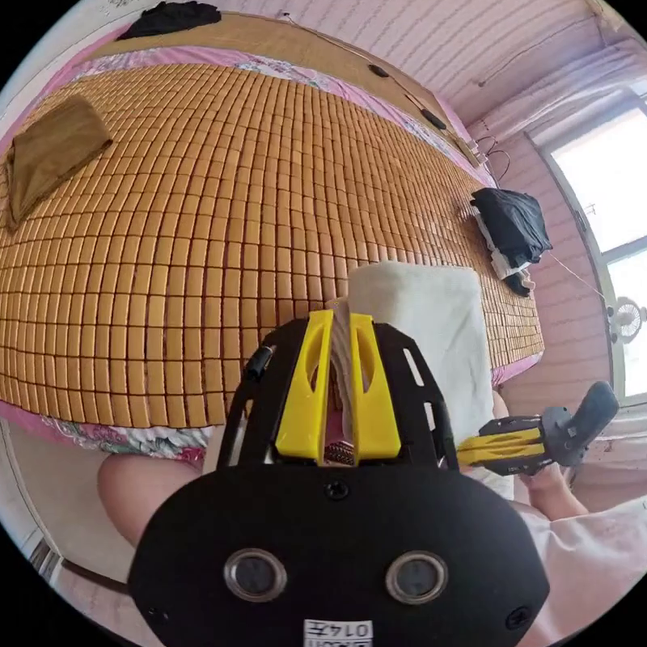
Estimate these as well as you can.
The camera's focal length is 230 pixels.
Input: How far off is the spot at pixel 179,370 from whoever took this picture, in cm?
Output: Close to 25.1 centimetres.
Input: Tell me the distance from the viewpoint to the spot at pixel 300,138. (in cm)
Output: Somewhere near 40.4 centimetres.
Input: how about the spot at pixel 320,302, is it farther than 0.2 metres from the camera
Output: Yep.
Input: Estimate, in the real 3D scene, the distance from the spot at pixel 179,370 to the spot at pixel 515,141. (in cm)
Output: Estimated: 241.7 centimetres.
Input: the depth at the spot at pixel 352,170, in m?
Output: I'd estimate 0.449 metres.
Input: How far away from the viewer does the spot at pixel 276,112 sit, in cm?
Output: Looks like 39.1 centimetres.
